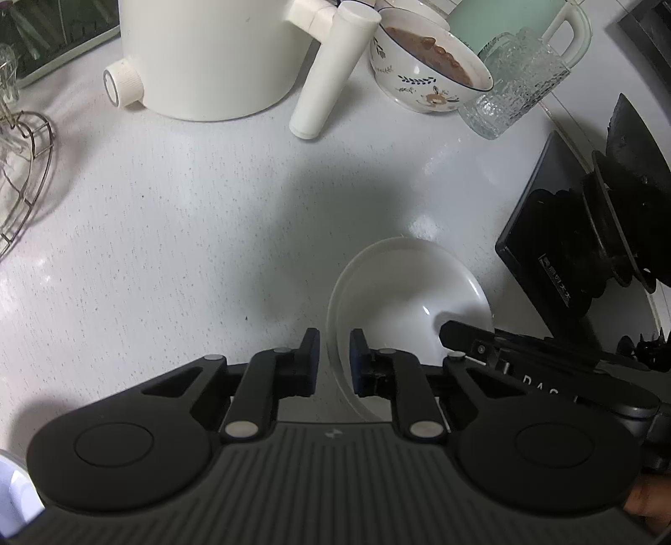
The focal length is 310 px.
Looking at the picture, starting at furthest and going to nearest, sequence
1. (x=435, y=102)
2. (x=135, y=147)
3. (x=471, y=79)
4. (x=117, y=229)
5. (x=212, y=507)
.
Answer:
(x=471, y=79), (x=435, y=102), (x=135, y=147), (x=117, y=229), (x=212, y=507)

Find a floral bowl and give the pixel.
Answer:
[423,67]

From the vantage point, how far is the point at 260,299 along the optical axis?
7.67 inches

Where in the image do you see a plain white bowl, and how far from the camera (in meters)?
[399, 293], 0.205 meters

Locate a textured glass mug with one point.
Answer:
(511, 84)

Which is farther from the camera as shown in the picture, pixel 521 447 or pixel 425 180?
pixel 425 180

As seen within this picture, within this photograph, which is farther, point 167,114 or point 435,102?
point 435,102

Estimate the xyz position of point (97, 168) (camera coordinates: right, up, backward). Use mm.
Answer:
(-179, 72, -179)

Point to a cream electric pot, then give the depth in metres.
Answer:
[201,53], 0.156 metres

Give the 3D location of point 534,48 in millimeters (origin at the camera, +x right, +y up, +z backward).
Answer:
(227, 245, -239)

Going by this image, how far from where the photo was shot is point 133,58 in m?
0.16

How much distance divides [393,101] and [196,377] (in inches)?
13.19

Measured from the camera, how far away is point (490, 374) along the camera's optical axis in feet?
0.28

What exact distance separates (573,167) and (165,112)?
64.4 cm

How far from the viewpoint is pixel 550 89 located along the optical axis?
0.896 ft

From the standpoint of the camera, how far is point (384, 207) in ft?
0.84

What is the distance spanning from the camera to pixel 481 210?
0.30 m

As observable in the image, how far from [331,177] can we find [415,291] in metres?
0.11

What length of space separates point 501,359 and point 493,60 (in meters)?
0.36

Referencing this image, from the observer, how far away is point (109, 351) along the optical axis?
0.15 meters

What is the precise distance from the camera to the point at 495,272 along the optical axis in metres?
0.28
